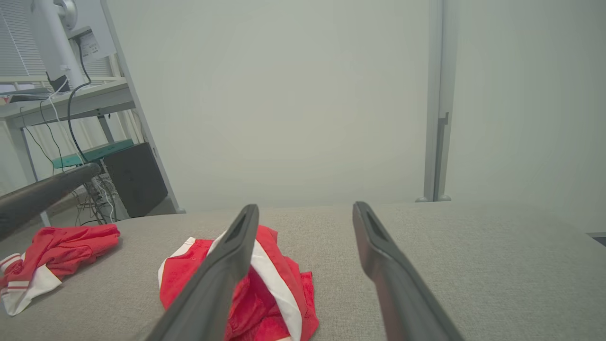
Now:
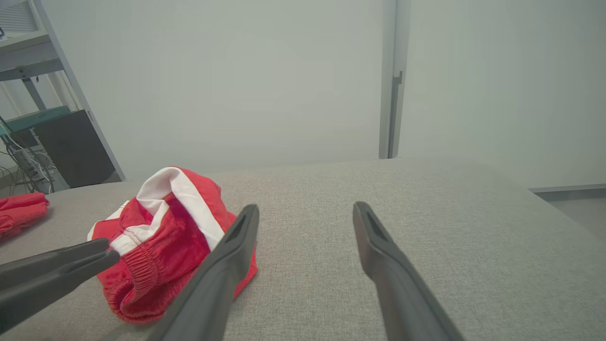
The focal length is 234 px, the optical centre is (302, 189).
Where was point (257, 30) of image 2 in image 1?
[306, 79]
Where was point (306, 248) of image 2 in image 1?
[365, 302]
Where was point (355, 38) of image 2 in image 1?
[400, 82]
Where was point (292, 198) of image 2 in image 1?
[344, 244]
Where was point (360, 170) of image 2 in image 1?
[412, 215]
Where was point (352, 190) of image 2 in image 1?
[406, 238]
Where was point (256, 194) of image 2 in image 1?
[308, 237]
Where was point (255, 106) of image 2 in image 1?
[301, 145]
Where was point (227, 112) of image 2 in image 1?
[275, 151]
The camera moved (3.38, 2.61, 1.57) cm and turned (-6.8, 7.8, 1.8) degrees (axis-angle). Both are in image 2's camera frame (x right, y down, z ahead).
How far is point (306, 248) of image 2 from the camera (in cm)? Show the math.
Match in image 1: (365, 302)
Lens distortion: small
Corrected for the turn = (365, 302) rotated by (6.8, -7.8, -1.8) degrees = (333, 266)
Disparity in x = 333 - 306 = 27 px
Pixels from centre = 333 - 302 = 31 px
Depth = (focal length * move right - pixels from centre * move ahead) / disparity = (234 * 3.38 - 31 * 1.57) / 27 = (790.92 - 48.67) / 27 = 742.25 / 27 = 27.5 cm
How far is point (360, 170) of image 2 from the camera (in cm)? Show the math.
Match in image 1: (412, 215)
Lens distortion: small
Corrected for the turn = (412, 215) rotated by (6.8, -7.8, -1.8) degrees = (375, 184)
Disparity in x = 375 - 360 = 15 px
Pixels from centre = 375 - 302 = 73 px
Depth = (focal length * move right - pixels from centre * move ahead) / disparity = (234 * 3.38 - 73 * 1.57) / 15 = (790.92 - 114.61) / 15 = 676.31 / 15 = 45.1 cm
